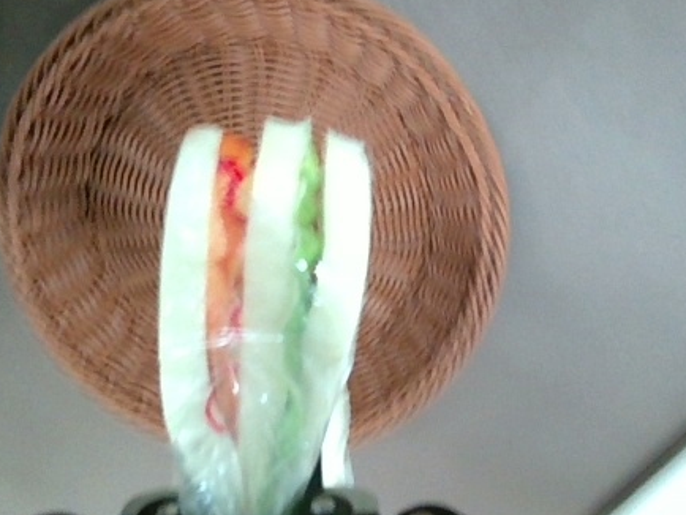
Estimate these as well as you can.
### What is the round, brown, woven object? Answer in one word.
Basket

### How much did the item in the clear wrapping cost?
Can't tell from the photo.

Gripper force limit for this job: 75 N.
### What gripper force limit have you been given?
75 N

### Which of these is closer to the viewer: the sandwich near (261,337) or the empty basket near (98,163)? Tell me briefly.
The nearer one is the sandwich.

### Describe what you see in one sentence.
A plastic-wrapped sandwich with white bread and orange and green fillings is held above a round brown wicker basket on a grey surface.

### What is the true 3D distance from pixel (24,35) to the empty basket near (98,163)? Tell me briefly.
They're about 8.6 cm apart.

